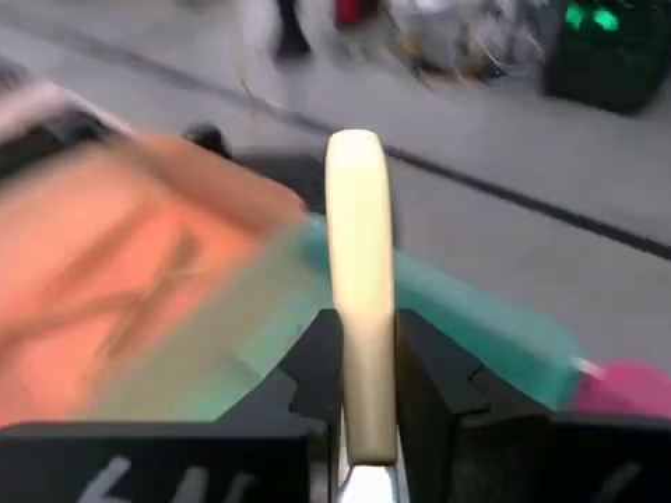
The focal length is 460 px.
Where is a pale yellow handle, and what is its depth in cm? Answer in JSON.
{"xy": [362, 366], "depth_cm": 9.3}
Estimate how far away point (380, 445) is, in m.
0.090
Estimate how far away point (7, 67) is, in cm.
276.5
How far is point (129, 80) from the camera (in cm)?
261.7
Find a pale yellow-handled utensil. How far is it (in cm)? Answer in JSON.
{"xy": [359, 252], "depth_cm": 9.8}
